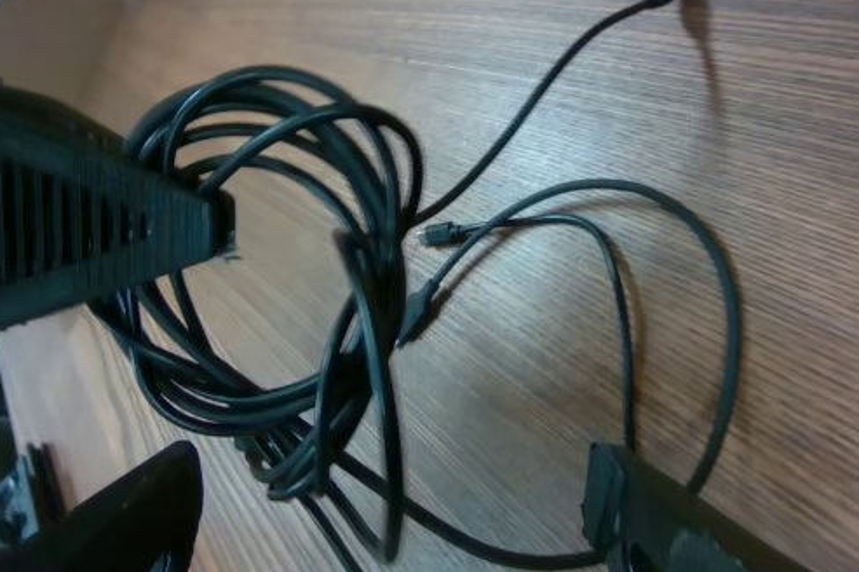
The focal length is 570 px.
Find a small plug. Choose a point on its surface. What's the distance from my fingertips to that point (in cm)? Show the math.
Where the fingertips would meet: at (400, 471), depth: about 9.5 cm
Small plug: at (420, 302), depth: about 27.9 cm
Ahead = object depth - fingertip depth = 27.9 - 9.5 = 18.4 cm
Right of the fingertips: about 0.9 cm
Down from the fingertips: about -1.6 cm
Straight-line distance = sqrt(ahead^2 + right^2 + down^2) = sqrt(18.4^2 + 0.9^2 + (-1.6)^2) = 18.5 cm
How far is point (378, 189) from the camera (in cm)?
13.3
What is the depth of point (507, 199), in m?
0.263
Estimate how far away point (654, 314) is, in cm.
20.7
